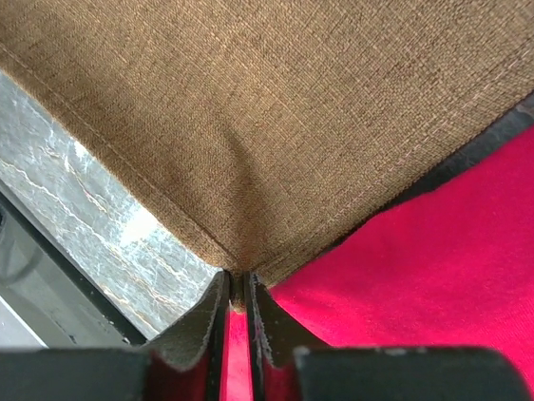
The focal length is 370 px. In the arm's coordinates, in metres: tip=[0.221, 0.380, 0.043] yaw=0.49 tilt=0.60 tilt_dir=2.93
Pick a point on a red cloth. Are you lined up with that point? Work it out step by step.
Red cloth: pixel (448, 268)
Going straight down, the gripper lands at: (254, 261)
Gap right in the image ≈ 0.070 m
Gap up in the image ≈ 0.029 m
Image right, in the arm's axes = (cos(yaw), sin(yaw)) = (cos(0.49), sin(0.49)) = (0.882, 0.471)
Image up, in the arm's axes = (-sin(yaw), cos(yaw)) = (-0.471, 0.882)
Move = gap right × image right + gap up × image up = 0.070 × (0.882, 0.471) + 0.029 × (-0.471, 0.882) = (0.048, 0.059) m
Goal = tip + move = (0.221, 0.380) + (0.048, 0.059) = (0.269, 0.439) m
Length of the move = √(0.048² + 0.059²) = 0.076 m
Lined up (within 0.02 m)? 0.076 ≥ 0.02, so no
